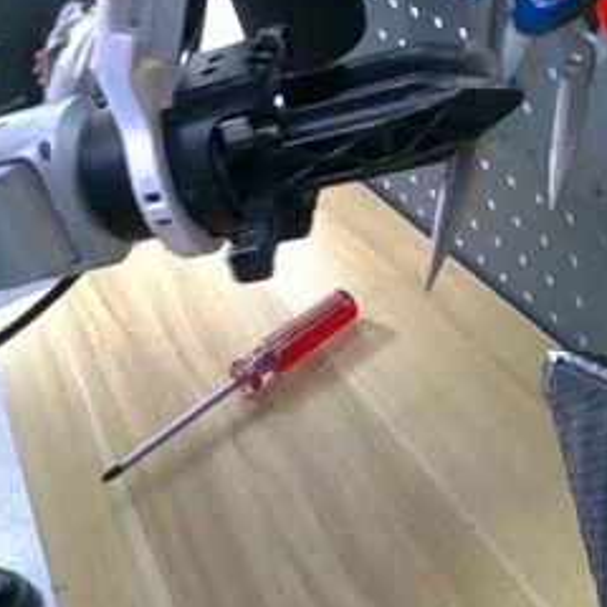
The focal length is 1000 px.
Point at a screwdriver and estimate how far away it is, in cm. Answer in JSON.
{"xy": [332, 317], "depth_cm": 56.8}
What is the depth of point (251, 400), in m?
0.566
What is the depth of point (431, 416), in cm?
50.5
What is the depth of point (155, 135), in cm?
33.4
